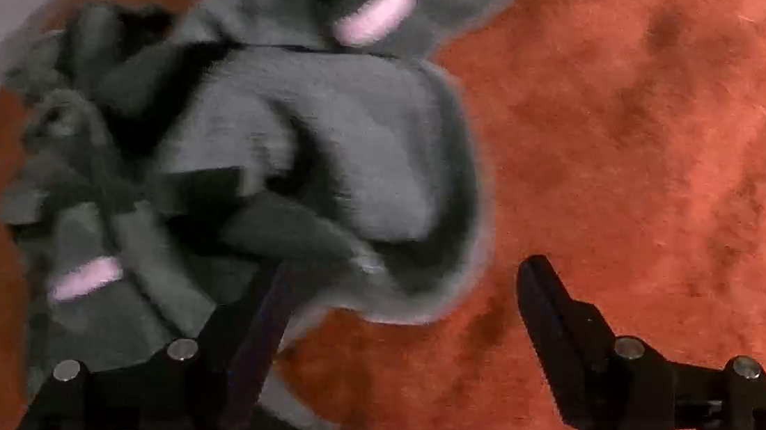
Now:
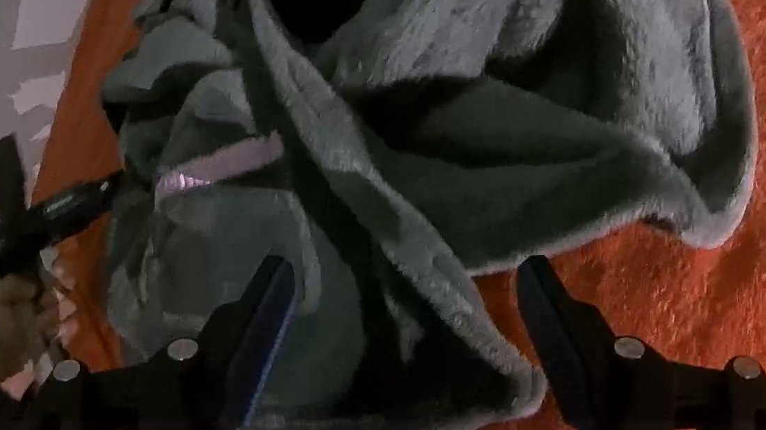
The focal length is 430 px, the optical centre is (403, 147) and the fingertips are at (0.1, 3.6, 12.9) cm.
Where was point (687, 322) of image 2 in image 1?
[445, 380]
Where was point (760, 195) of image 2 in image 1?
[500, 259]
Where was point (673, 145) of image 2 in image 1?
[399, 233]
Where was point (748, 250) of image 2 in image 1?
[496, 311]
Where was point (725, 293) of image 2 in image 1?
[477, 351]
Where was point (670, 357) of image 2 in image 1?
[430, 411]
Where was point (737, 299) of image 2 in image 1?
[488, 356]
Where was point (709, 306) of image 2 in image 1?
[465, 364]
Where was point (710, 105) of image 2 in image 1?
[441, 189]
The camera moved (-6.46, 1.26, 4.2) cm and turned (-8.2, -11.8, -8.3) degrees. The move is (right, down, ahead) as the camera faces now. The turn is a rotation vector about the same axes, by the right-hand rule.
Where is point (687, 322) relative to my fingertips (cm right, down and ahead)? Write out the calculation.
Match in image 1: (445, 380)
Lens distortion: too large to triangulate
Estimated depth ≈ 11.9 cm
Right of the camera ≈ 10.1 cm
Down from the camera ≈ 6.2 cm
Offset = (right, down, depth) − fingertips = (10.1, 6.2, 11.9) − (0.1, 3.6, 12.9) = (10.0, 2.6, -1.0) cm
Would the fingertips close on that exact spot? no
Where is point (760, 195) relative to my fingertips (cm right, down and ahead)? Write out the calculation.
Match in image 1: (500, 259)
Lens distortion: too large to triangulate
Estimated depth ≈ 11.9 cm
Right of the camera ≈ 13.4 cm
Down from the camera ≈ 1.8 cm
Offset = (right, down, depth) − fingertips = (13.4, 1.8, 11.9) − (0.1, 3.6, 12.9) = (13.3, -1.8, -1.0) cm
Would the fingertips close on that exact spot? no
